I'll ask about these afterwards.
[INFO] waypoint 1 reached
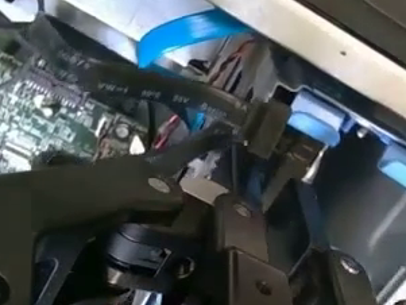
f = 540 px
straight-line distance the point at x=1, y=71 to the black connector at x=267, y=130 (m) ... 0.215
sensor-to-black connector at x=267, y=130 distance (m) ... 0.131
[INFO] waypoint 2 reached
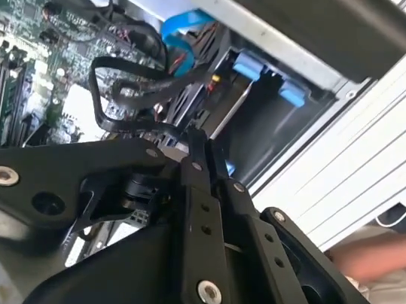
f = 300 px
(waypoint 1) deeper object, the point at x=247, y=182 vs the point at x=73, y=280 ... point at x=247, y=182
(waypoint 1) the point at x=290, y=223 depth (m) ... 0.141
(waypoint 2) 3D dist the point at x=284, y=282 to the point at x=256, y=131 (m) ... 0.190
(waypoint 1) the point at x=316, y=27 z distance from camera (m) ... 0.135
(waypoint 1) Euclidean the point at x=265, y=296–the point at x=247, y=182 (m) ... 0.059
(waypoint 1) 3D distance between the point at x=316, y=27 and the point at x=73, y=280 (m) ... 0.083
